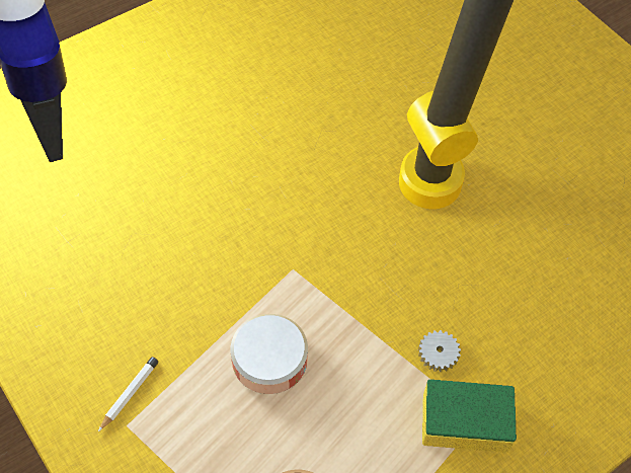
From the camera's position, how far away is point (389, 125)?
1.197m

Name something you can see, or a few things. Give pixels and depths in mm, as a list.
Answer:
- can [269, 353]: 981 mm
- gear [443, 345]: 1016 mm
- pencil [129, 392]: 982 mm
- sponge [469, 415]: 941 mm

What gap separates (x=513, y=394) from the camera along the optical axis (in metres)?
0.954

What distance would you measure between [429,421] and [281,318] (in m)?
0.199

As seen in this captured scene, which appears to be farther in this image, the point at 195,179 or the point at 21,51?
the point at 195,179

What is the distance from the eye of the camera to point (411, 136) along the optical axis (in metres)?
1.188

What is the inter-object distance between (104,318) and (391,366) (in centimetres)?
33.3

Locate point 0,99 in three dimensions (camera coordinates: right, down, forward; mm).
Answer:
(-420, -182, 1208)

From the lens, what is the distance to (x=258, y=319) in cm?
100.2

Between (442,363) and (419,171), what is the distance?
24.2cm

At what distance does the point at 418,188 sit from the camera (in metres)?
1.101

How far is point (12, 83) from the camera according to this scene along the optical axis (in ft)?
2.231

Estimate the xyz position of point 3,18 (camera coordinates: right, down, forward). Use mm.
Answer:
(-234, -163, 679)

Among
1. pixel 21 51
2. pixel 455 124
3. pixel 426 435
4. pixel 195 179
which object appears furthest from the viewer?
pixel 195 179

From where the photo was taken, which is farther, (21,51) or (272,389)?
(272,389)

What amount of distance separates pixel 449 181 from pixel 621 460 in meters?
0.378

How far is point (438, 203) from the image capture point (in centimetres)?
111.2

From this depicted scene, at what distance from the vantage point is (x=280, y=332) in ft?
3.262
